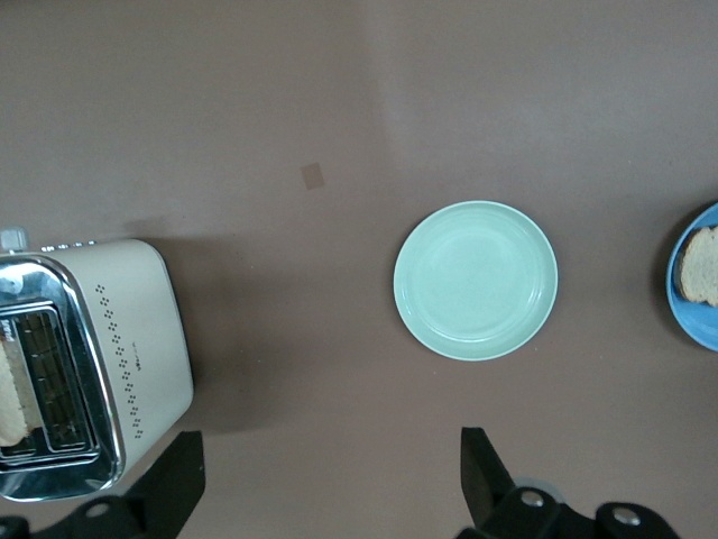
pixel (67, 307) depth (millimeters):
400
pixel (323, 110) depth (millimeters):
532
pixel (157, 184) depth (millimeters):
560
